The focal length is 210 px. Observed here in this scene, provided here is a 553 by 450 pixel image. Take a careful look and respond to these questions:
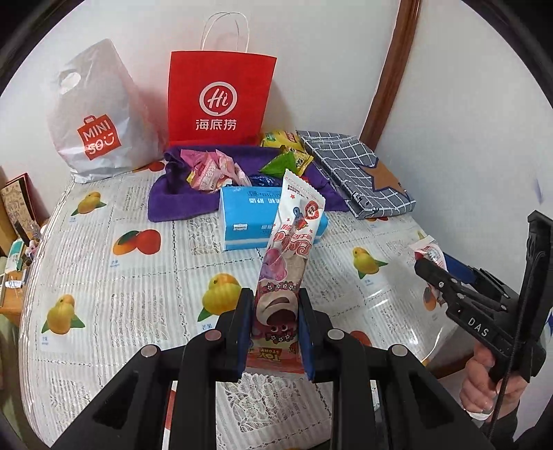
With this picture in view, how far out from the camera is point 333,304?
0.276 m

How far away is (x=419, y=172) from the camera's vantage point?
1.846ft

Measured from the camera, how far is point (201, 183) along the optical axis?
31.5cm

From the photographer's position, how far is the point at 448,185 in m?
0.469

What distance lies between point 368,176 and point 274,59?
15.99 inches

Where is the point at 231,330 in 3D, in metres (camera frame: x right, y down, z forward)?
(-0.016, 0.035, 0.078)

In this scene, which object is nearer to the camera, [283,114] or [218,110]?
[218,110]

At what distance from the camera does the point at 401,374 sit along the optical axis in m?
0.049

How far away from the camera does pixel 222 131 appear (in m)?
0.446

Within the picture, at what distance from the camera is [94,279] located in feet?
0.717

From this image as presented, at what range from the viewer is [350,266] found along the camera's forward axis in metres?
0.337

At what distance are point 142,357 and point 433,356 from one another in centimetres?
39.4

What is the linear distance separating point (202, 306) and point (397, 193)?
21.80 inches

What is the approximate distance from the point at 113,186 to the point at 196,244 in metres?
0.259

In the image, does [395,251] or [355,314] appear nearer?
[355,314]

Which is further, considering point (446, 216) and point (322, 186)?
point (446, 216)

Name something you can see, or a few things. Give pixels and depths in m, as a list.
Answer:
- purple cloth [162,204]: 0.308 m

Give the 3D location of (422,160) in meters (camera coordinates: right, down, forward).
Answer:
(0.496, -0.265, 0.540)
